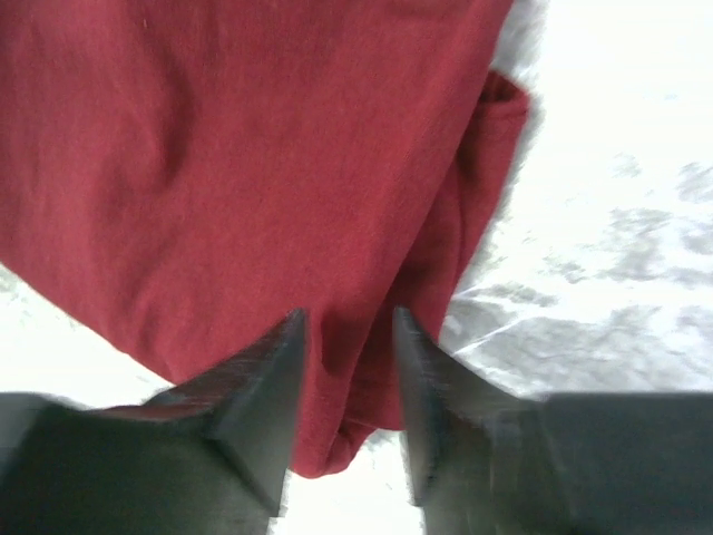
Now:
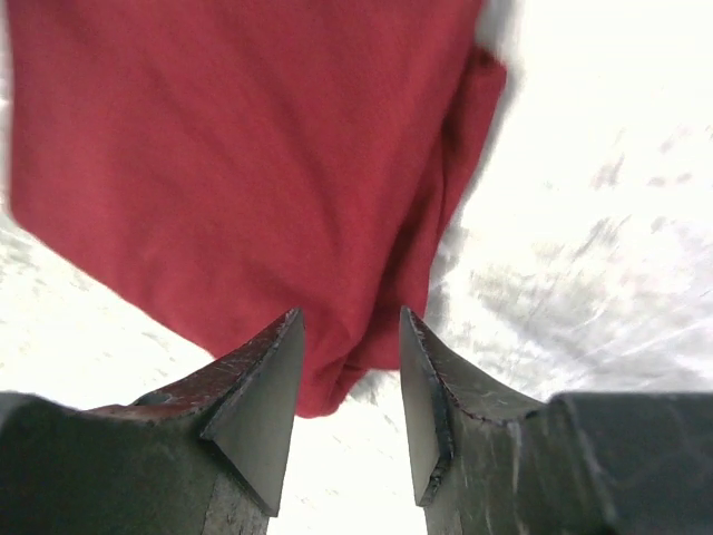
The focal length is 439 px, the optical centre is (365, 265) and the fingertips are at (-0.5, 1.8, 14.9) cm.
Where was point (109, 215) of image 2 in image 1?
[101, 267]
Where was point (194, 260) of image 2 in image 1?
[187, 308]
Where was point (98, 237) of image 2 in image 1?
[90, 287]
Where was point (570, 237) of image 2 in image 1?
[592, 320]
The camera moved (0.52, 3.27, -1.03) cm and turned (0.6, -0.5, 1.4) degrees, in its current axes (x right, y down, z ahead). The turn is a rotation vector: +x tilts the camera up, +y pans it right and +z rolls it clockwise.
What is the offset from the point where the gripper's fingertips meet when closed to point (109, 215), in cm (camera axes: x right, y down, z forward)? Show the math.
Same point in image 1: (101, 267)
Lens distortion: small
Corrected for the turn = (101, 267) rotated by (-0.6, 0.5, -1.4) degrees = (106, 278)
Parallax in y = 278 - 215 = 63 px
Pixels from centre = 278 - 265 = 13 px
Depth = (focal length · move down - pixels from centre · move ahead) / parallax = (439 · 3.27 - 13 · (-1.03)) / 63 = (1435.53 - (-13.39)) / 63 = 1448.92 / 63 = 23.0 cm
Right of the camera = (x - centre x) · depth / focal length = (109 - 365) · 23.0 / 439 = -13.4 cm
Down from the camera = (y - centre y) · depth / focal length = (215 - 265) · 23.0 / 439 = -2.6 cm
Offset = (right, down, depth) - fingertips = (-13.4, -2.6, 23.0) - (-0.5, 1.8, 14.9) = (-12.9, -4.4, 8.1) cm
Between the fingers? no
